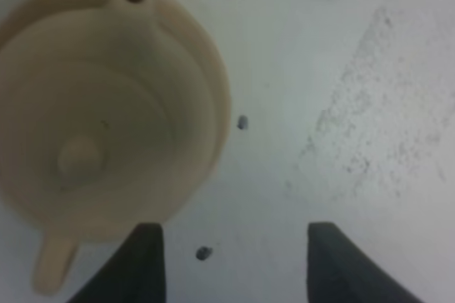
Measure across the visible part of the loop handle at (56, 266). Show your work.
Physical span ≈ 1.2 cm
Opposite edges: (37, 260), (67, 270)
Apparent span = √((67 − 37)² + (270 − 260)²) = 32 px
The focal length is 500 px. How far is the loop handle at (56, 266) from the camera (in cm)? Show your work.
Distance = focal length × physical span / apparent span = 500 × 1.2 / 32 = 18.8 cm
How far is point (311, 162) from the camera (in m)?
0.238
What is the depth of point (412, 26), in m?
0.225
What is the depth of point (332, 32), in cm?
22.4
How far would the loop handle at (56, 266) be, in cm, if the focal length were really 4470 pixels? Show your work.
Distance = focal length × physical span / apparent span = 4470 × 1.2 / 32 = 167.6 cm
